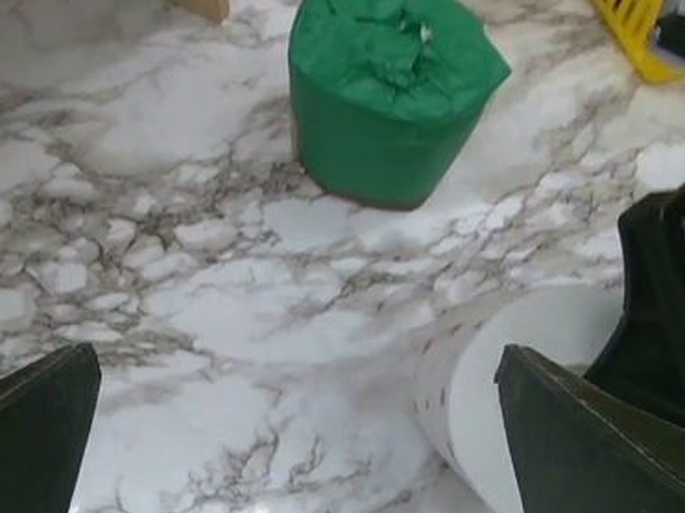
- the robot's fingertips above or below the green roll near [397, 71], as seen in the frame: below
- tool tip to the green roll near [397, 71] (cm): 27.0
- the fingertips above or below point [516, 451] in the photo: above
